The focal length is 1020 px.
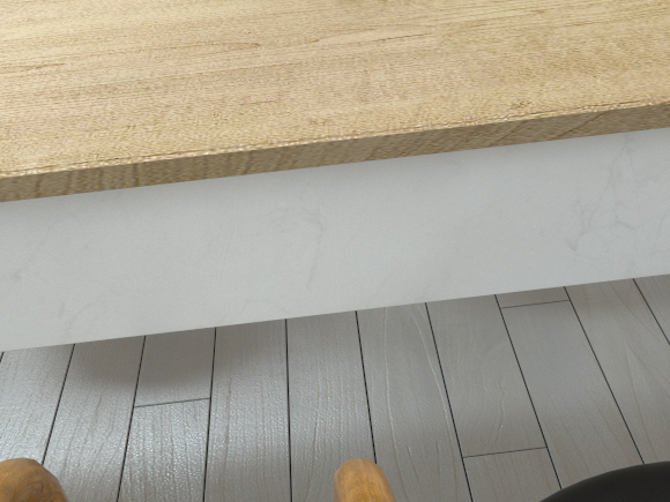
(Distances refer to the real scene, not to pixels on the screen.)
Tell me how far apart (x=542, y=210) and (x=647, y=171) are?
90mm

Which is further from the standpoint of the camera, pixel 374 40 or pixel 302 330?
pixel 302 330

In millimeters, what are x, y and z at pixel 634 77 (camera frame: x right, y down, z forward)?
(230, -133, 774)

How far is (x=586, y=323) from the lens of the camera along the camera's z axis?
5.95 feet

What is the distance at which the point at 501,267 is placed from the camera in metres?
0.86

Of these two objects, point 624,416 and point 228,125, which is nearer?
point 228,125

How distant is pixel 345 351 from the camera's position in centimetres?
182

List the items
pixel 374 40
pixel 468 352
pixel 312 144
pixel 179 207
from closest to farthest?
pixel 312 144, pixel 179 207, pixel 374 40, pixel 468 352

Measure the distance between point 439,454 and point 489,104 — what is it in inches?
36.5

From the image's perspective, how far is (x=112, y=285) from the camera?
0.85 metres

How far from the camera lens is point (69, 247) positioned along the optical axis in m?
0.83

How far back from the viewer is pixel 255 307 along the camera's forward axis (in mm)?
867

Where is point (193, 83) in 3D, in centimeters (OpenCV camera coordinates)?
(-12, -14, 85)

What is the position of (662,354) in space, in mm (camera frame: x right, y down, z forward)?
(552, 175, 1724)

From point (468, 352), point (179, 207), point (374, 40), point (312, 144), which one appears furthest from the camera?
point (468, 352)

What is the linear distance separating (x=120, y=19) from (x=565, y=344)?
1056 mm

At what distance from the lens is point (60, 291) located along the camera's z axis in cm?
85

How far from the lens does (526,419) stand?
1.63 m

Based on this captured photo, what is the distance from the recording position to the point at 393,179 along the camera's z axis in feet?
2.65

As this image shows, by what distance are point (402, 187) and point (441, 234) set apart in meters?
0.06

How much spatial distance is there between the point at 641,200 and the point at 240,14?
1.37 ft

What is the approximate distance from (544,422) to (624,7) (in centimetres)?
87

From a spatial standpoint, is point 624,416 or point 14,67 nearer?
point 14,67
